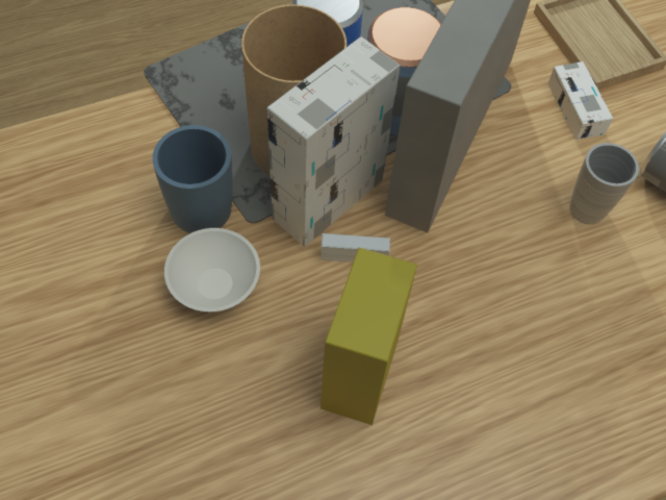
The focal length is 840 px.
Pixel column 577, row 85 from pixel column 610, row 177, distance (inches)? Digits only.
5
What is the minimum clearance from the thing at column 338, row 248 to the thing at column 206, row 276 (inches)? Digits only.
2
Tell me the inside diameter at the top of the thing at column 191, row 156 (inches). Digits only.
2
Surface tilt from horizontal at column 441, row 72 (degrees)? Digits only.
0
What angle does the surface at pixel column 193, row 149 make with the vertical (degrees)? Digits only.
3
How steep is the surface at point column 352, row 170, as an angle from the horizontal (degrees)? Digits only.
90
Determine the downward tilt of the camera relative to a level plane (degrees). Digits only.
60
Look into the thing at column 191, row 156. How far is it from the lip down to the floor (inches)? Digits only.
3
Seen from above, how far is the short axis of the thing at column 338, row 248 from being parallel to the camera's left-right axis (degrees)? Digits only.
90
